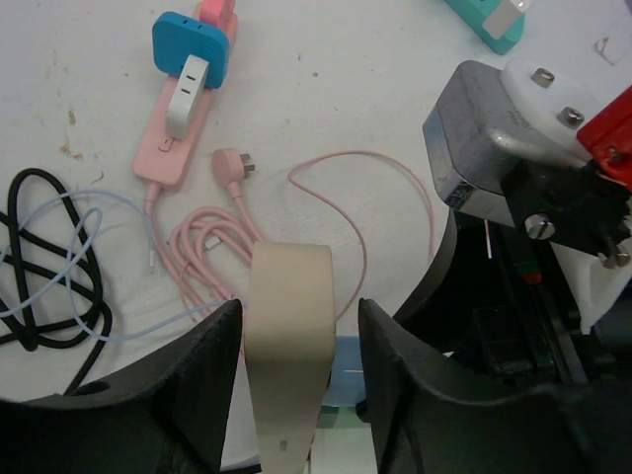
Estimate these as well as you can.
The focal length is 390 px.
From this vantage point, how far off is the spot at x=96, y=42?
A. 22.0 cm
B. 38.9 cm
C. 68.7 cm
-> B.
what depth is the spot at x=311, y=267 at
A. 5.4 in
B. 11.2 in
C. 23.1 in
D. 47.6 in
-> A.
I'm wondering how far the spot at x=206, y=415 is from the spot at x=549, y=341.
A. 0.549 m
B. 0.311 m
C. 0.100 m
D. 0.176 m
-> C.
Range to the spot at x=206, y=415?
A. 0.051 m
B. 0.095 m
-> B.
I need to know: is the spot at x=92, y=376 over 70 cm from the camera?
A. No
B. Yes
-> A.
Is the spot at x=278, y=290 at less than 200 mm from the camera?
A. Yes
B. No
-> A.
